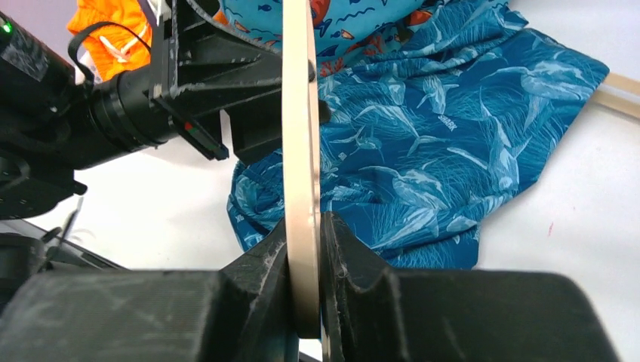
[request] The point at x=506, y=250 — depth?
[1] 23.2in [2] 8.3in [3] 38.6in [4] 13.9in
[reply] 4
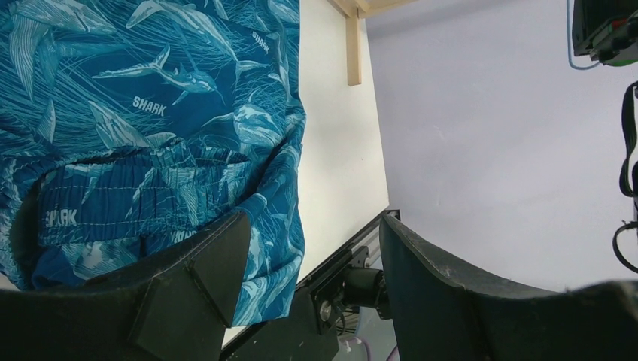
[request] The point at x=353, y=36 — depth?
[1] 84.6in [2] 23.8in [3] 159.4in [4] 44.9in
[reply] 2
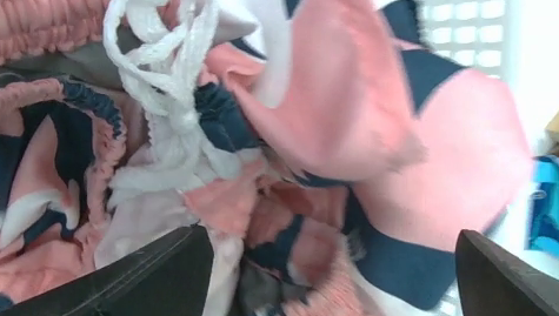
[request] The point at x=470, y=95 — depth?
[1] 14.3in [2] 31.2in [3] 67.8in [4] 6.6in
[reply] 4
